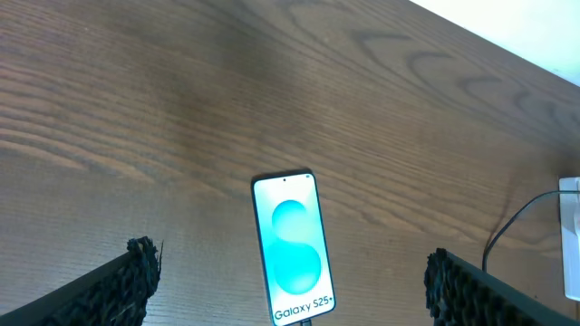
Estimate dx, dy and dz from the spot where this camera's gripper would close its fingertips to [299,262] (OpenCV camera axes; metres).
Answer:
(0.009, 0.074, 0.225)

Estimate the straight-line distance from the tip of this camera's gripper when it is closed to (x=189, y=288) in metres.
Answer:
0.23

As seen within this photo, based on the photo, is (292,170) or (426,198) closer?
(292,170)

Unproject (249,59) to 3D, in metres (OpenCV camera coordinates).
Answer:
(-0.050, -0.122, 0.345)

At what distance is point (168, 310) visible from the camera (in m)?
0.28

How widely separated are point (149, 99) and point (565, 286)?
2.249 ft

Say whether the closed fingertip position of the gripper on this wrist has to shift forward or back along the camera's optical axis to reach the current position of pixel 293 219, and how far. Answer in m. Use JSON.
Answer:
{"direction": "forward", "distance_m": 0.229}

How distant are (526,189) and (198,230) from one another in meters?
0.52

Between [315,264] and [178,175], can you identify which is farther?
[315,264]

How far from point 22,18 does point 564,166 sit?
2.652 ft

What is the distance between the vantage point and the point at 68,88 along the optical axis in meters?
0.27

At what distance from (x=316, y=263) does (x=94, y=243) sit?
0.718ft

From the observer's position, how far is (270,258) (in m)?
0.31

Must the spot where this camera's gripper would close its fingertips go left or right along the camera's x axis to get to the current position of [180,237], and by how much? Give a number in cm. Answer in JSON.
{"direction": "left", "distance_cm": 10.9}

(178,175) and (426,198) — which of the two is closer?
(178,175)

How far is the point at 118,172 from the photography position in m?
0.28

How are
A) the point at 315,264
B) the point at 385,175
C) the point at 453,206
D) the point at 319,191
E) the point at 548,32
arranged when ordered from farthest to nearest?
the point at 548,32
the point at 453,206
the point at 385,175
the point at 319,191
the point at 315,264

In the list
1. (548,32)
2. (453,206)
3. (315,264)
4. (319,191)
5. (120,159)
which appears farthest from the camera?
(548,32)

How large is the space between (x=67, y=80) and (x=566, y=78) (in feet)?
2.71

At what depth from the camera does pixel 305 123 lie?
0.36 meters

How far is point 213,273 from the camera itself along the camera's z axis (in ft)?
0.97

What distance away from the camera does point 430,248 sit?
39.9 cm

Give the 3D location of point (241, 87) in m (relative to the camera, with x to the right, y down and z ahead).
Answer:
(-0.058, -0.087, 0.336)

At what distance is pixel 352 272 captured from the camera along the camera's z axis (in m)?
0.35

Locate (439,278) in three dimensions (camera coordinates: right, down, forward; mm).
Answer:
(46, 36, 92)

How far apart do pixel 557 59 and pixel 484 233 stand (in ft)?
1.21

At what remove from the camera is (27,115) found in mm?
260
